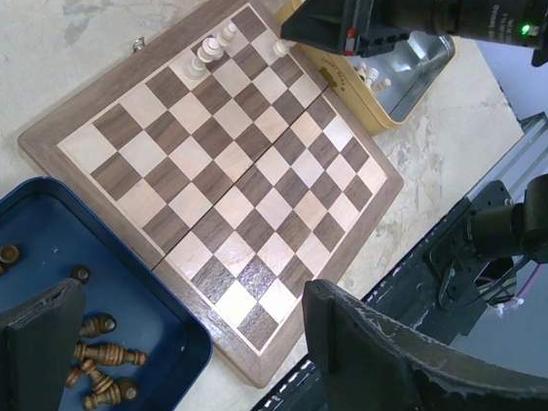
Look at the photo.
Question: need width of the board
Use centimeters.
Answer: Approx. 28.4 centimeters

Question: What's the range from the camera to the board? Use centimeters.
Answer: Approx. 38.4 centimeters

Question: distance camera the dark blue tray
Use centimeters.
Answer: Approx. 32.5 centimeters

